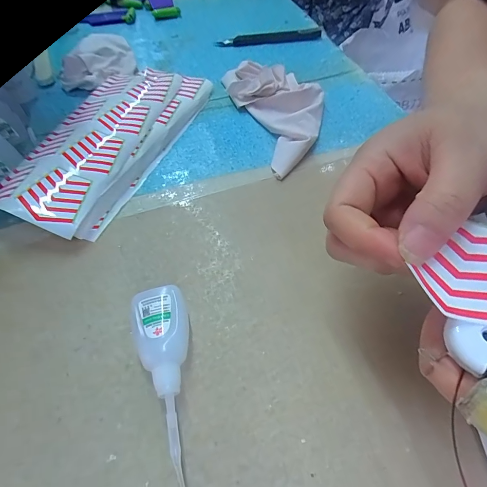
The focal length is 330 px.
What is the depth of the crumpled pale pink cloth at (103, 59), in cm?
40.5
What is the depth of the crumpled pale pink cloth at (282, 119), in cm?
34.0
